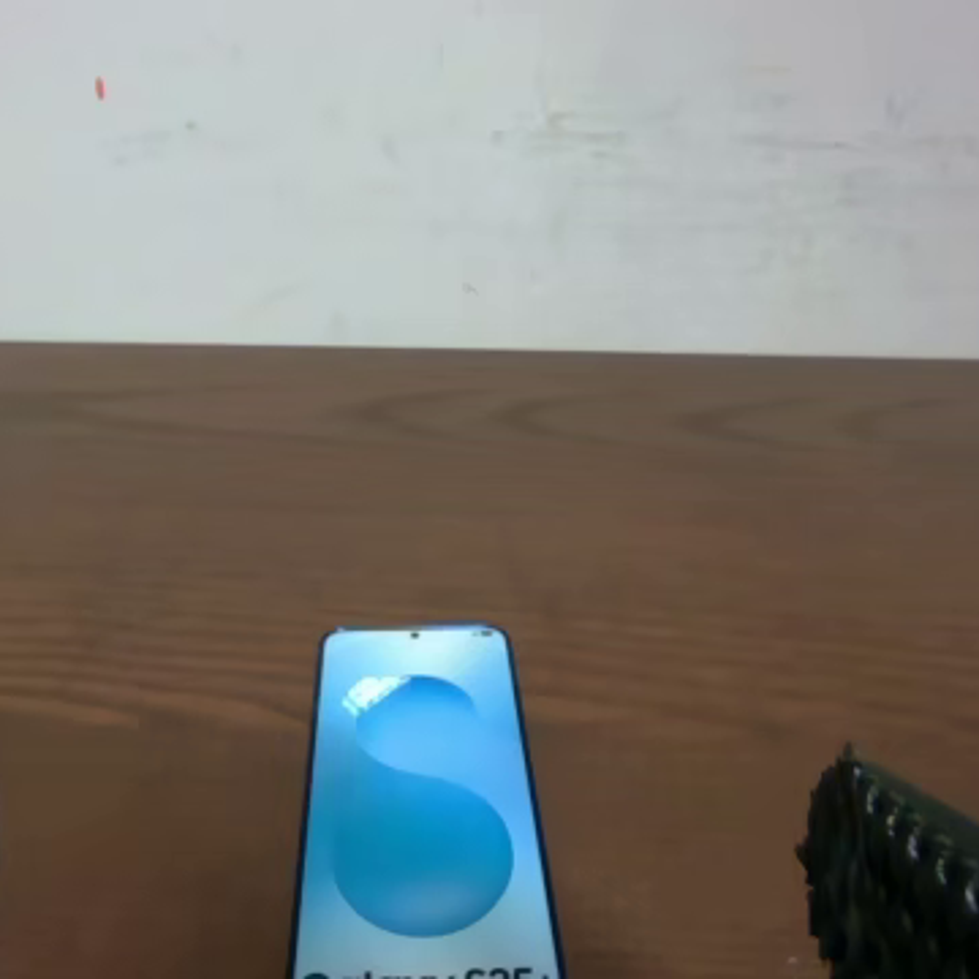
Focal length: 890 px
Q: How do I reposition the tool tip sideways and up or down so it's aimed at the phone? Round it. Say it as you would aloud.
A: zero centimetres to the right, fourteen centimetres down
Q: Estimate the camera's range to the phone. Round it. Say it as you would aloud.
A: twenty-six centimetres
